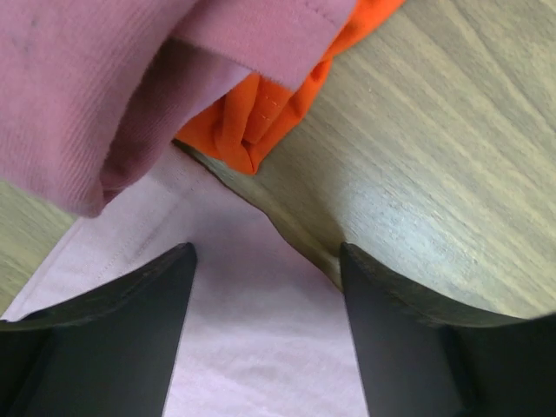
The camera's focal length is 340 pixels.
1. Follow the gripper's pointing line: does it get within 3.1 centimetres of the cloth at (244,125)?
No.
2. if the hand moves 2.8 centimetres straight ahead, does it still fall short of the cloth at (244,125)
No.
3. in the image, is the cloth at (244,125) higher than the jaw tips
Yes.
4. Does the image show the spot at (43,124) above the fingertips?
Yes.
